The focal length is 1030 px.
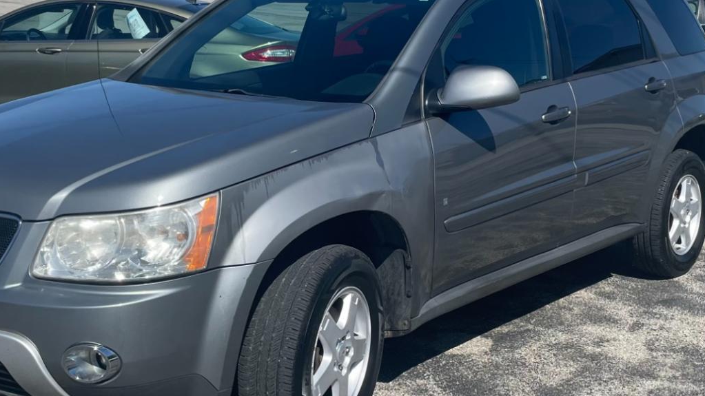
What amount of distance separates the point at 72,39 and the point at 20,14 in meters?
0.69

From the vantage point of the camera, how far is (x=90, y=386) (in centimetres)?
324

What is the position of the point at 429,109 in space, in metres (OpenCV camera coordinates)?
(0.31, -0.35, 4.11)

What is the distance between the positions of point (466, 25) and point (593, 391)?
65.2 inches

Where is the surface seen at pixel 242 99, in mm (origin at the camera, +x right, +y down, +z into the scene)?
(-440, -394, 4123)

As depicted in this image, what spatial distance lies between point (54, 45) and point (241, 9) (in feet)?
18.8

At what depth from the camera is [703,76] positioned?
6.01 metres

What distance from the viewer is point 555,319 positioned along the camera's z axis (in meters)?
5.32

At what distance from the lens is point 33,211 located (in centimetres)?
327

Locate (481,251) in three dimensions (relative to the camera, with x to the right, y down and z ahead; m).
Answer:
(0.55, 0.22, 4.41)

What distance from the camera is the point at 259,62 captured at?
4.63 m

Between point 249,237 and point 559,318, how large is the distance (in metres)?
2.48

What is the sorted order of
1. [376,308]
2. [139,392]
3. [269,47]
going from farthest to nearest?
[269,47]
[376,308]
[139,392]

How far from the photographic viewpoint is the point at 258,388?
346 cm

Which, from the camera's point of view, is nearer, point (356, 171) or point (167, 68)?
point (356, 171)

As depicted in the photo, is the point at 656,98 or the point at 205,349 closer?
the point at 205,349

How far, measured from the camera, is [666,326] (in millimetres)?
5233

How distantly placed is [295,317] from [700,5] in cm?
1556

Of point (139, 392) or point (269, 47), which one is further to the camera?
point (269, 47)

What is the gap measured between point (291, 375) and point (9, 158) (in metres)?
1.21

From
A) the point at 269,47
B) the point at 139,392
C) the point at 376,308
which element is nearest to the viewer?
the point at 139,392

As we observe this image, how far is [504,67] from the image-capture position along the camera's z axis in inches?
181

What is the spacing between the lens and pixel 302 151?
3591mm
